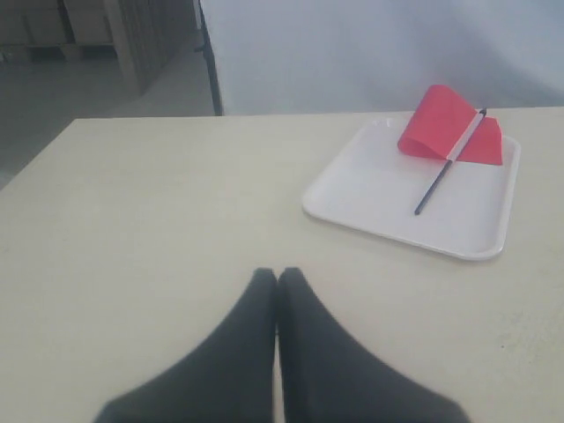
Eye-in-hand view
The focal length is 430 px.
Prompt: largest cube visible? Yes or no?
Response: No.

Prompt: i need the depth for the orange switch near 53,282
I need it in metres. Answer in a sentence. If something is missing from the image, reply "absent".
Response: absent

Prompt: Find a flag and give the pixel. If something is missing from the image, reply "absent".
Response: 445,132

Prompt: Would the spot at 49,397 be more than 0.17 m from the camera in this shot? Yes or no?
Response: Yes.

